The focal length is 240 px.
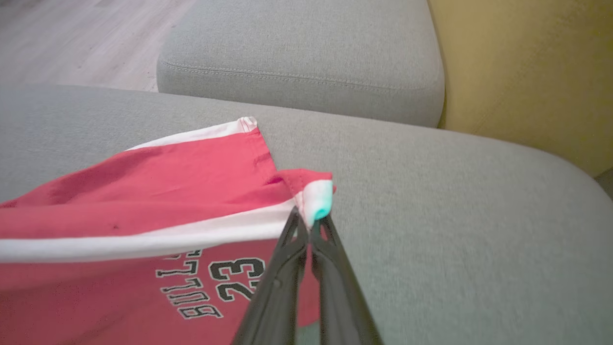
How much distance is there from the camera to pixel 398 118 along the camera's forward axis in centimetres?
44.0

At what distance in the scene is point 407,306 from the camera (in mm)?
185

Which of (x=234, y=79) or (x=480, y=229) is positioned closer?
(x=480, y=229)

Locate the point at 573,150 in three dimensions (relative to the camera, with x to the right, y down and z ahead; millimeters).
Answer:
(426, -37, 370)

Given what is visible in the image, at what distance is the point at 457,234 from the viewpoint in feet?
0.73

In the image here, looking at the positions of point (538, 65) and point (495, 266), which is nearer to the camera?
point (495, 266)

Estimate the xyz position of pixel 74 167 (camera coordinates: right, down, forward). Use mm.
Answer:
(-250, -6, 254)

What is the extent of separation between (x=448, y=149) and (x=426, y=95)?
0.17m

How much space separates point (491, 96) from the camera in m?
0.37

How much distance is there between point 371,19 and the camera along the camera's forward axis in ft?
1.60

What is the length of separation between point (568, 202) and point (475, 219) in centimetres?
13.4

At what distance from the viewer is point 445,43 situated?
507mm

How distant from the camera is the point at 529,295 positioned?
19.3 centimetres

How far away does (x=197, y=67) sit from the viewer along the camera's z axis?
440mm

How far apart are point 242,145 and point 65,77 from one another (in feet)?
3.92

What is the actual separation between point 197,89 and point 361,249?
40.9 centimetres

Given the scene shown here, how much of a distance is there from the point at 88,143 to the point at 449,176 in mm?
416

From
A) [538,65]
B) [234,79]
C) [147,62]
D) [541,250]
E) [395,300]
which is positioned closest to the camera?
[395,300]

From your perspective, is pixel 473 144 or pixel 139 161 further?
pixel 473 144

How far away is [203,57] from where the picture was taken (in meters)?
0.44

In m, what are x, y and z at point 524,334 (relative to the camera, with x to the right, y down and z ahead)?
(0.176, 0.129, 0.175)

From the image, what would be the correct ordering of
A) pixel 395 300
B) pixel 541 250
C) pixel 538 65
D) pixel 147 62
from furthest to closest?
pixel 147 62, pixel 538 65, pixel 541 250, pixel 395 300

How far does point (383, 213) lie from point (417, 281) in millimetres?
66
